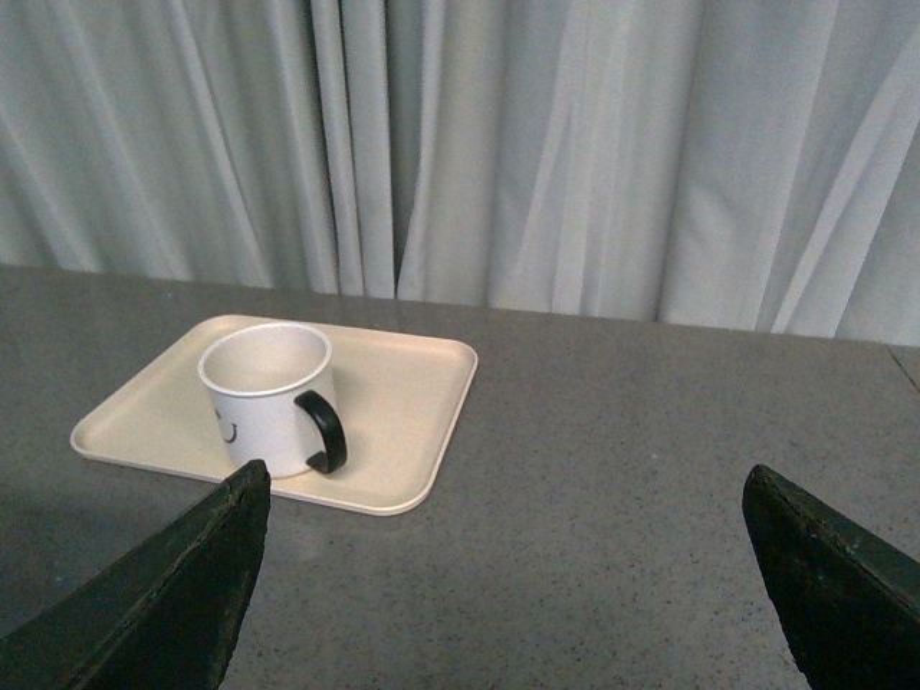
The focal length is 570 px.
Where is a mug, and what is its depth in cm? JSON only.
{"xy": [266, 397], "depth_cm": 38.5}
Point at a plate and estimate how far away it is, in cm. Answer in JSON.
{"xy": [403, 417], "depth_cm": 49.7}
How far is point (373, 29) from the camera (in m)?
0.511
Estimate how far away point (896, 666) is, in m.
0.068
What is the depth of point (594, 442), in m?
0.468
